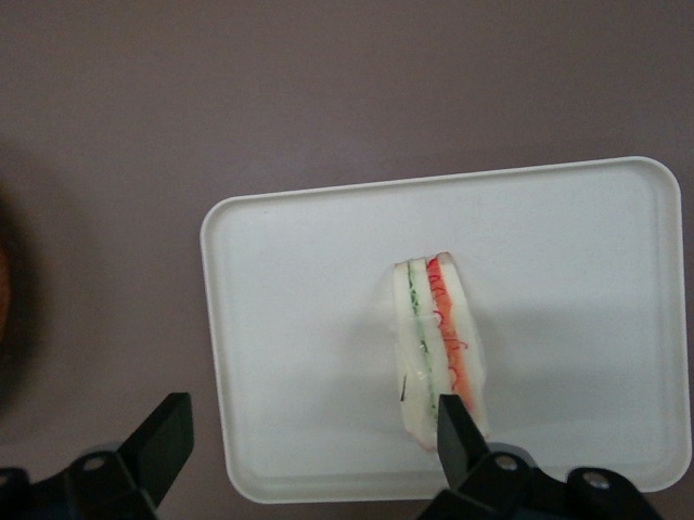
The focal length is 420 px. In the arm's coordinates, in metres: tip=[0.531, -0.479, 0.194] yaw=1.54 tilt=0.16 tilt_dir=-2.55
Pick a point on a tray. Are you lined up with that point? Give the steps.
Tray: pixel (567, 249)
Spot straight below the gripper: (356, 319)
Gap right in the image ≈ 0.170 m
Gap up in the image ≈ 0.057 m
Image right, in the arm's axes = (cos(yaw), sin(yaw)) = (cos(1.54), sin(1.54)) = (0.031, 1.000)
Image up, in the arm's axes = (-sin(yaw), cos(yaw)) = (-1.000, 0.031)
Move = gap right × image right + gap up × image up = 0.170 × (0.031, 1.000) + 0.057 × (-1.000, 0.031) = (-0.052, 0.172) m
Target = tip + move = (0.531, -0.479) + (-0.052, 0.172) = (0.479, -0.307) m
Length of the move = √((-0.052)² + 0.172²) = 0.180 m
Lined up (within 0.02 m)? 0.180 ≥ 0.02, so no
